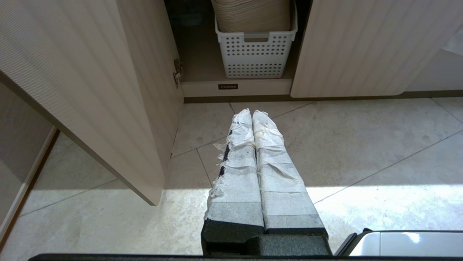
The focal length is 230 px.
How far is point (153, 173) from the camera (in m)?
0.624
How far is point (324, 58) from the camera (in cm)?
71.9
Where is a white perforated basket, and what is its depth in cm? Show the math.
Position in the image: (254, 59)
Endpoints: (221, 53), (294, 39)
Size in the image = √((294 - 221)² + (53 - 39)²) = 74 px
Physical size ≈ 24.2 cm
Distance from the camera = focal length · physical size / size in the image = 230 · 24.2 / 74 = 75.2 cm
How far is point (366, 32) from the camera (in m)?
0.638
